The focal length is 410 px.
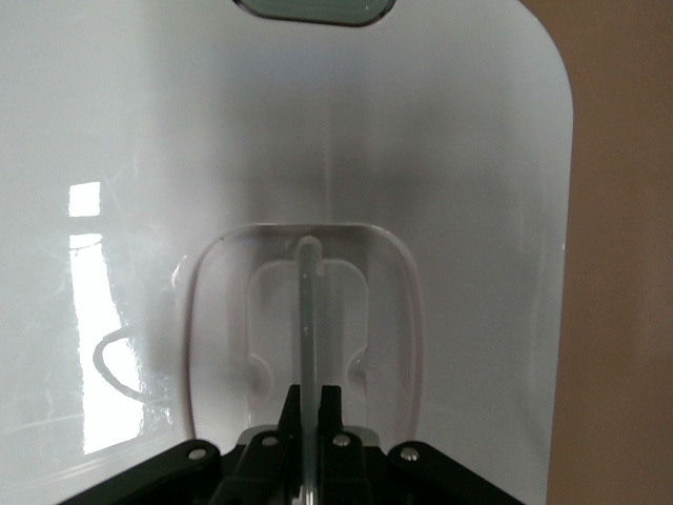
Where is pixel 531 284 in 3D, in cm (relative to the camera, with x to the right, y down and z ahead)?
(10.4, 1.5, 22.0)

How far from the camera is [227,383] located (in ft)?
0.610

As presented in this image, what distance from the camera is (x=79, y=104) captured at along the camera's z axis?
154 millimetres

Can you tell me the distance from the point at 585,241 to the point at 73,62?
37.8cm

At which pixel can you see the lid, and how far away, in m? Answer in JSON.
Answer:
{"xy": [442, 159], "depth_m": 0.198}

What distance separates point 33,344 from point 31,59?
0.354 ft

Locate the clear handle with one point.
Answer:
[309,305]

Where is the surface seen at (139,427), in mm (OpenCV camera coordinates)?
(-89, 75, 179)

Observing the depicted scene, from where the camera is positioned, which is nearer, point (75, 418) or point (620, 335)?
point (75, 418)

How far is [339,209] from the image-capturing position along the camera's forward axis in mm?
194

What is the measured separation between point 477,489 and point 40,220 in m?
0.175

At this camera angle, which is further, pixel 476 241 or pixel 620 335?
pixel 620 335

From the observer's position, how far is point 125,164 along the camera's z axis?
16.8cm

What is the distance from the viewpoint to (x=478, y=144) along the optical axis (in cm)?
20.2

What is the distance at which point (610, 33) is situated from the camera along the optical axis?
335 mm

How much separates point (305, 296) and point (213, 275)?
0.139 feet

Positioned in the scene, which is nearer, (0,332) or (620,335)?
(0,332)

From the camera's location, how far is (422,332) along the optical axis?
0.682 feet

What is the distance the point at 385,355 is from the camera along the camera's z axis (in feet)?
0.675
